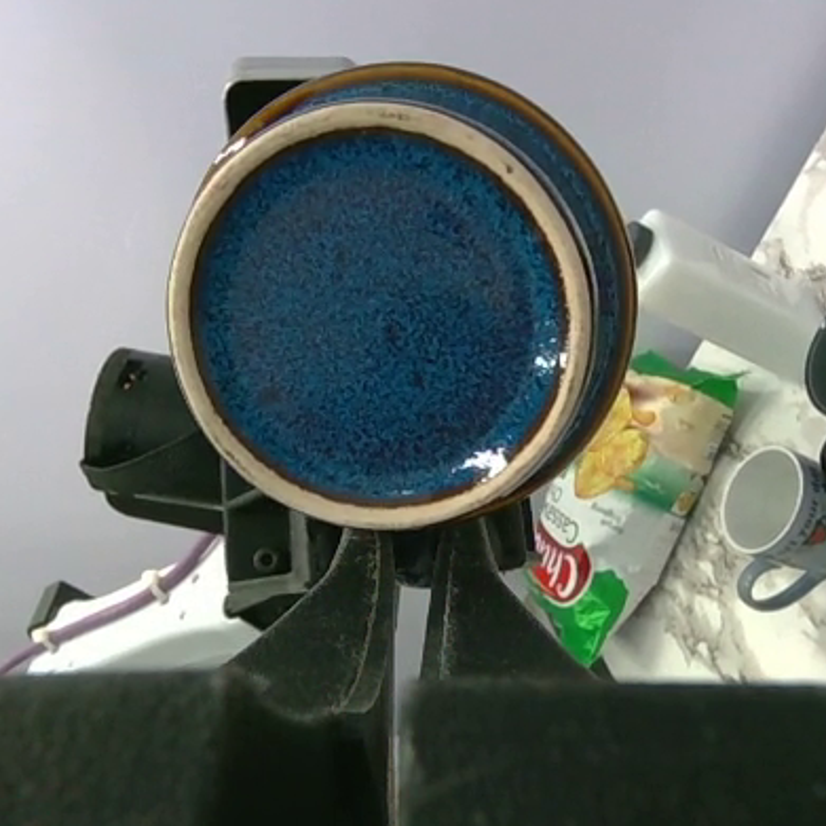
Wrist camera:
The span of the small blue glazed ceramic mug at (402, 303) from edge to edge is 5.8 cm.
